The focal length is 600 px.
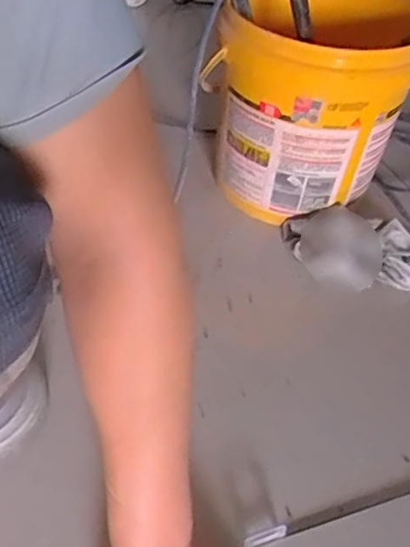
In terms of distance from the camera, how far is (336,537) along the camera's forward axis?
603 millimetres

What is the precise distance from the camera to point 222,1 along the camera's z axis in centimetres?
67.7

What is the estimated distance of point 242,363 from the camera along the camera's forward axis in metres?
0.61

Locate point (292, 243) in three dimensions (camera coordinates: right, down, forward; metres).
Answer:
(0.108, -0.037, 0.747)

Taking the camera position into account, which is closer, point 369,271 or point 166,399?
point 166,399

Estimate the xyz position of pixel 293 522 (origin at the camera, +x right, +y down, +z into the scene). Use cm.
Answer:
(7.2, 20.4, 51.0)

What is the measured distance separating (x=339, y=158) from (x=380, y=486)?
35.3 centimetres

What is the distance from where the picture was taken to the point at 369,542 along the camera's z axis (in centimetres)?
58.9

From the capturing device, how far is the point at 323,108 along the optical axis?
25.25 inches

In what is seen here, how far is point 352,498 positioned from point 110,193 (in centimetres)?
36.6

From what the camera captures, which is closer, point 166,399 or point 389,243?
point 166,399

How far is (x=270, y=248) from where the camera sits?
76.6cm

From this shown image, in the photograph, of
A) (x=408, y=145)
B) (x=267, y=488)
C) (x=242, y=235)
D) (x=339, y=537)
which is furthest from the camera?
(x=408, y=145)

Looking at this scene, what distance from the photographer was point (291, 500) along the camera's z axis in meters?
0.51

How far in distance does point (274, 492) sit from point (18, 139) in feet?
1.25

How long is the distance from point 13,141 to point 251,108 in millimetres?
459

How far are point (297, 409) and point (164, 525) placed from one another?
0.659ft

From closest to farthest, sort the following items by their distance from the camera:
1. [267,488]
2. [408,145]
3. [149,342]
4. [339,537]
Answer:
1. [149,342]
2. [267,488]
3. [339,537]
4. [408,145]

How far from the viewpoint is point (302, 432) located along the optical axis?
0.55m

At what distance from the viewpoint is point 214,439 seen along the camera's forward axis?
54.0 centimetres

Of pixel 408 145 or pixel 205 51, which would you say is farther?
pixel 408 145

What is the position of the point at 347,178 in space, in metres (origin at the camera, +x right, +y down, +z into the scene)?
(0.169, -0.113, 0.720)

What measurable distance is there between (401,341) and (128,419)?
1.269 ft
